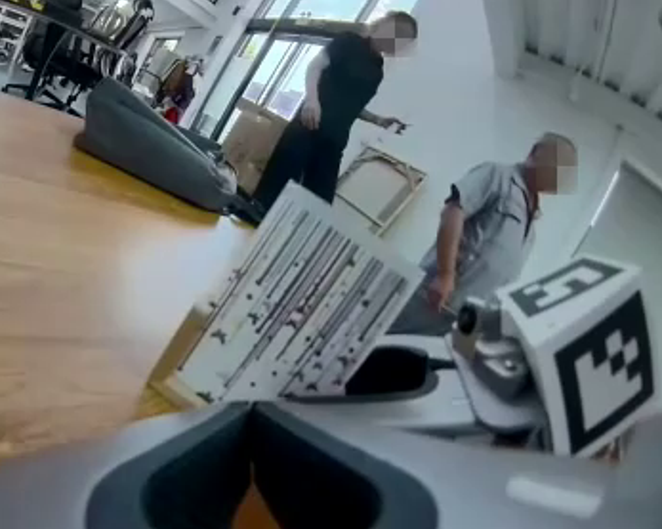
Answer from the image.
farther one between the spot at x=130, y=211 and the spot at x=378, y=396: the spot at x=130, y=211
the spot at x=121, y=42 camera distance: 137.5 cm
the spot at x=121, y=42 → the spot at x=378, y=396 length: 253.4 cm
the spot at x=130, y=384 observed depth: 13.2 cm
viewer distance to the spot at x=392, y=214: 254.4 cm
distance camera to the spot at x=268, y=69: 387.0 cm
